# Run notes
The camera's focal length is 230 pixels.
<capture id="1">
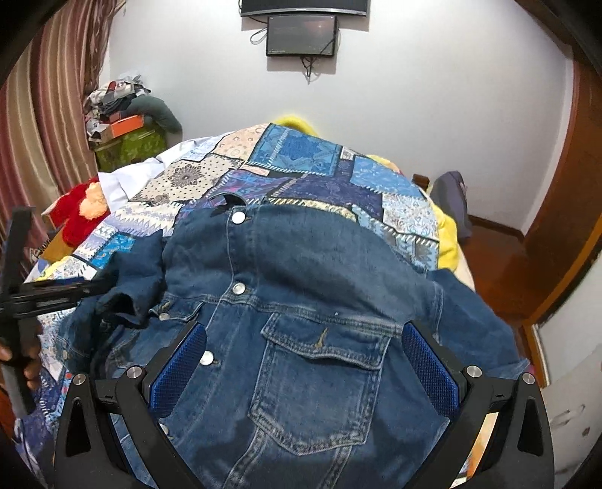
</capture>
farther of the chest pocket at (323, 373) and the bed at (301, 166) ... The bed
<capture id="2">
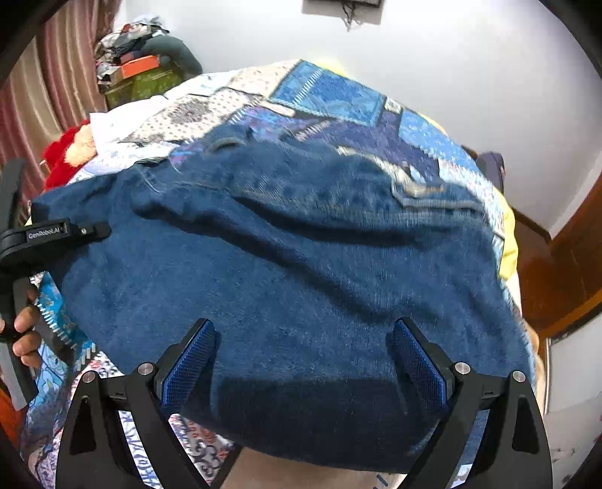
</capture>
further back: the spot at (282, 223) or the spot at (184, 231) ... The spot at (184, 231)
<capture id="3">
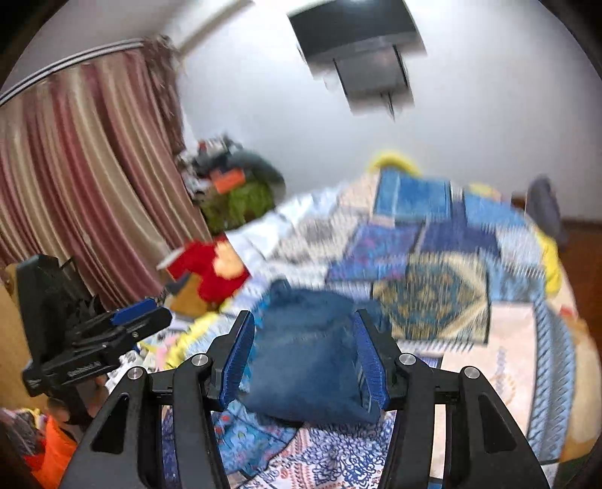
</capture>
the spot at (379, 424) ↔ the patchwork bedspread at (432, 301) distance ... 225 millimeters
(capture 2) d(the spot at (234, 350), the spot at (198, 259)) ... 74 millimeters
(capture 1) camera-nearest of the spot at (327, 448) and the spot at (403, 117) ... The spot at (327, 448)
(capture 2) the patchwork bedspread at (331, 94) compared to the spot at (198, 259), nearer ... The spot at (198, 259)
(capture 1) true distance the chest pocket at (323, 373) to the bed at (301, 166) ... 563 millimeters
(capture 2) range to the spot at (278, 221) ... 145 millimeters
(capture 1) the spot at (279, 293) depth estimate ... 276 millimeters
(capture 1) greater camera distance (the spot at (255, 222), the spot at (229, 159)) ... The spot at (229, 159)
